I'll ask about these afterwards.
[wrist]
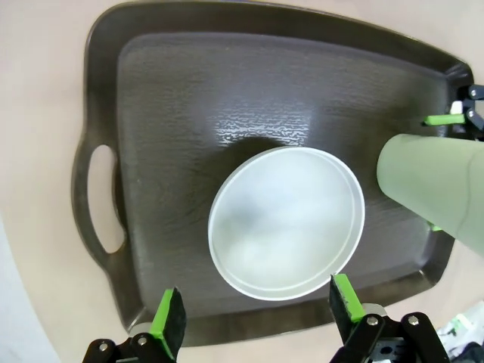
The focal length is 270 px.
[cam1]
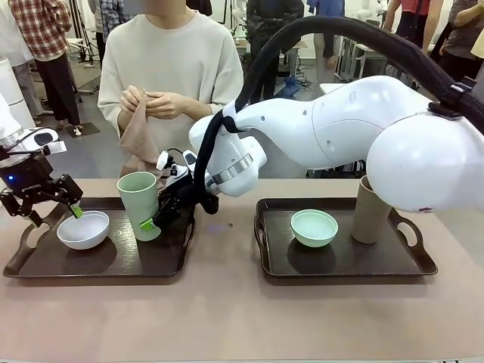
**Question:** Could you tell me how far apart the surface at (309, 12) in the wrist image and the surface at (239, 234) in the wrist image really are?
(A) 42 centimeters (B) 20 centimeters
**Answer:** B

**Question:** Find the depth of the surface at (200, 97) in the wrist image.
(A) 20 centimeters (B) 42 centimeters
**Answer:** A

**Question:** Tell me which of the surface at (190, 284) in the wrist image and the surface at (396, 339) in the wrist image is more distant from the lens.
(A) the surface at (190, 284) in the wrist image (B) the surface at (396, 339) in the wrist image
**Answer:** A

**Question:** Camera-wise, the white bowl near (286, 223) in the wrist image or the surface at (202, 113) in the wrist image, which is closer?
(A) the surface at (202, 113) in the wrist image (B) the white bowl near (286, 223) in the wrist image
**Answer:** A

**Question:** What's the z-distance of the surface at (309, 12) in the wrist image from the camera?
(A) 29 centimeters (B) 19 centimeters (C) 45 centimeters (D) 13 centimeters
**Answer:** B

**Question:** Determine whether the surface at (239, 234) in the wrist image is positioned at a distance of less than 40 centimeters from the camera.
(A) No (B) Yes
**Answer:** B

